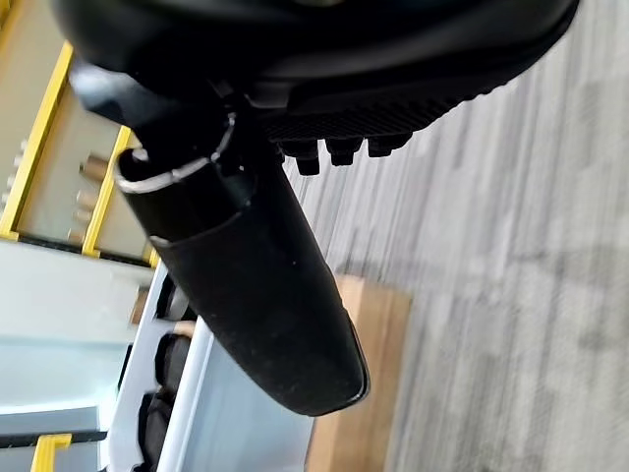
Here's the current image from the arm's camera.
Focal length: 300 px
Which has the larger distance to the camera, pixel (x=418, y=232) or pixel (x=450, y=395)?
pixel (x=418, y=232)
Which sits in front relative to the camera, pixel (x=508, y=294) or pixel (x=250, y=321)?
pixel (x=250, y=321)
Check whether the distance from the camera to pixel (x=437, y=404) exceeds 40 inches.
no
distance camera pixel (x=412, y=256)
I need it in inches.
32.3 inches
